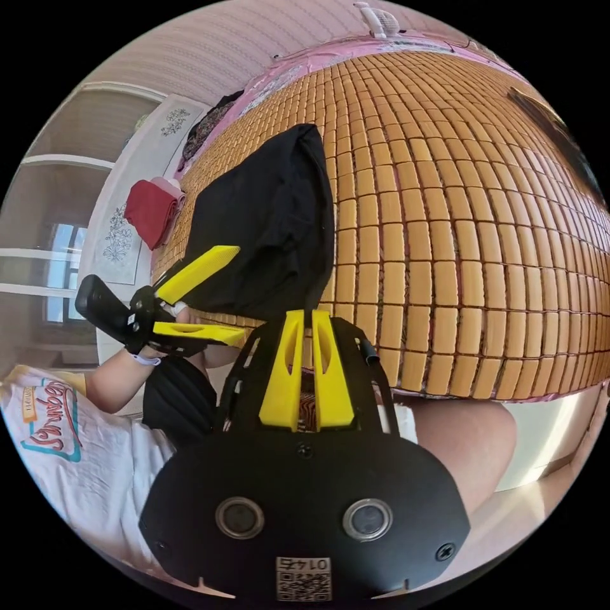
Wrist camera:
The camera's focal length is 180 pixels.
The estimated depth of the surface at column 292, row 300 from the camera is 0.193 metres.
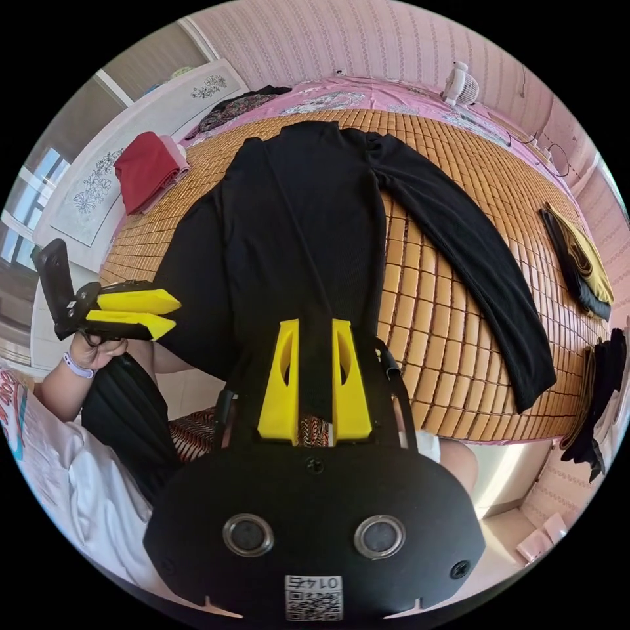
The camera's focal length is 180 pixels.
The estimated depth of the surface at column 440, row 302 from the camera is 0.185 metres.
